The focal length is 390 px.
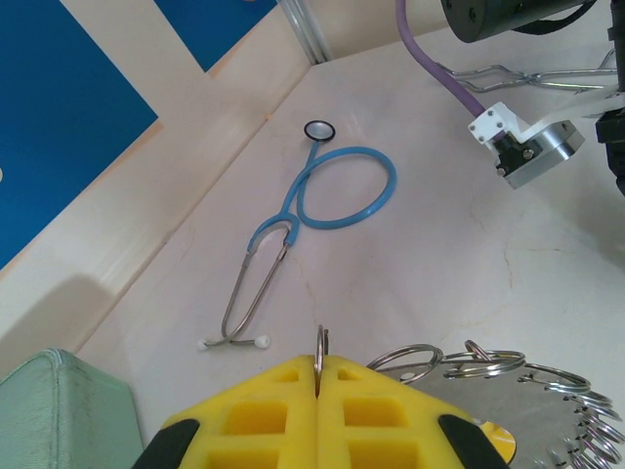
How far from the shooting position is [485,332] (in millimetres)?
264

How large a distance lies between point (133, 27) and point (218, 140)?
211 mm

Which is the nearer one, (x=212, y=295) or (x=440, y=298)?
(x=440, y=298)

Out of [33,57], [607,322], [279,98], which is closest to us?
[607,322]

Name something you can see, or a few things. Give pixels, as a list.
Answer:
- purple cable (420, 51)

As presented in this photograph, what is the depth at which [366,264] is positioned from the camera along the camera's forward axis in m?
0.360

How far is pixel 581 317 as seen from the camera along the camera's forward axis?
9.46 inches

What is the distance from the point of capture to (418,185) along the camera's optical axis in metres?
0.399

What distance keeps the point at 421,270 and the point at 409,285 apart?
17 mm

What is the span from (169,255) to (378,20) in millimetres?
590

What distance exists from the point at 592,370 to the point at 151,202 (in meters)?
0.587

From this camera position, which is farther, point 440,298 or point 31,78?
point 31,78

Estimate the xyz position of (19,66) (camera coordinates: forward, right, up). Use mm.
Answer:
(471, -364, 207)

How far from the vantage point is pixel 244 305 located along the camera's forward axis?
0.403 m

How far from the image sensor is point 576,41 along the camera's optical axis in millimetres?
432

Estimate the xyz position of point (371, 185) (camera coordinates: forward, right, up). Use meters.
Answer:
(0.438, 0.067, 0.056)

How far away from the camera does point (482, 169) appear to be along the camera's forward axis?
1.211 ft

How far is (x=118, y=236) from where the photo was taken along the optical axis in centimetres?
57.4
